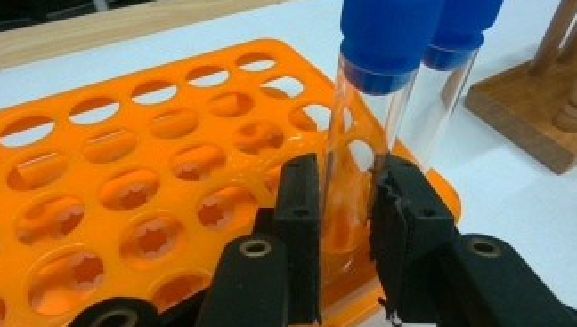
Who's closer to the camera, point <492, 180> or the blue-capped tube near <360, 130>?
blue-capped tube near <360, 130>
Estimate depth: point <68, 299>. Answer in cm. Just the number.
10.1
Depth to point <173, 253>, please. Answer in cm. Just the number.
10.8
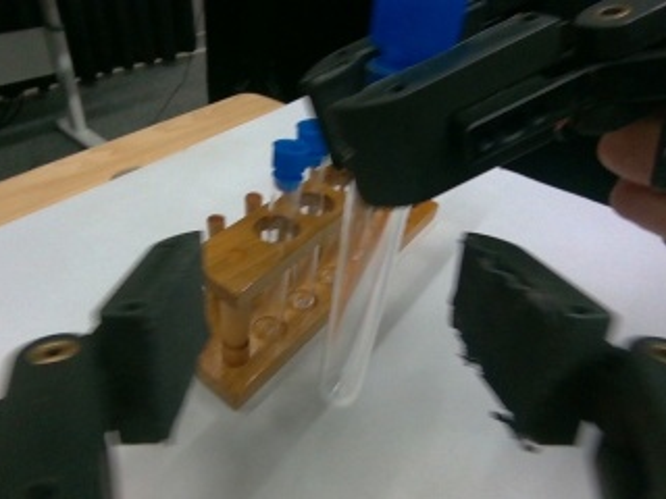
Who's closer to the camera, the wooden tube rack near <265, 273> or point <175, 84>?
wooden tube rack near <265, 273>
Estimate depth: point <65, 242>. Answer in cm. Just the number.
31.1
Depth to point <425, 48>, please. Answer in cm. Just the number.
9.0
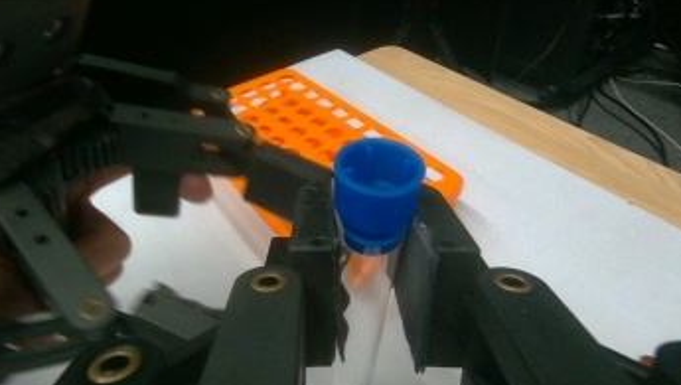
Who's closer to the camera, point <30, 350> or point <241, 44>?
point <30, 350>
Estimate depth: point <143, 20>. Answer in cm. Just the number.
92.7
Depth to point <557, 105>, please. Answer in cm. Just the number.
160.9
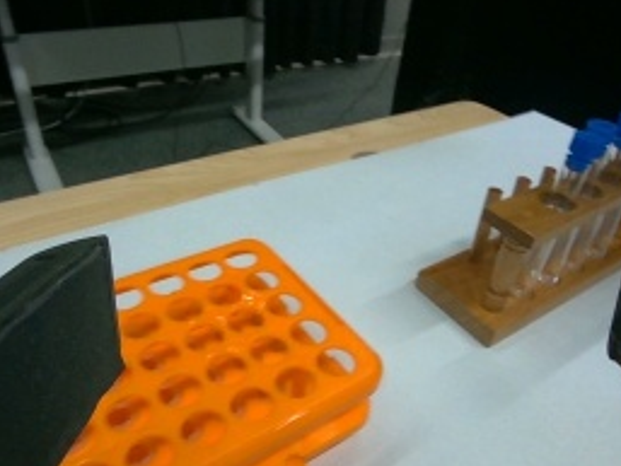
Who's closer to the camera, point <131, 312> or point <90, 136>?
point <131, 312>
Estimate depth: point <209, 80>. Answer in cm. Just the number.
234.3
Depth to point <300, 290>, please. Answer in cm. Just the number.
28.1
